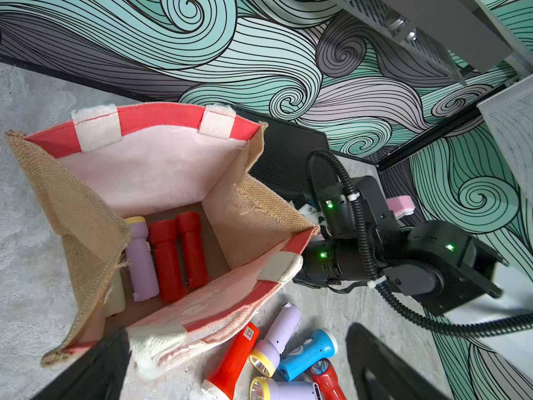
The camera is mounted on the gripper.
Along the tool's pointing axis, how far past the tip is the red flashlight at (322, 372), in cm?
17.6 cm

Align with the red flashlight at (322, 372): left or right?
right

Sideways, where's the lilac flashlight at (268, 349) compared to the fingertips, in cm?
5.6 cm right

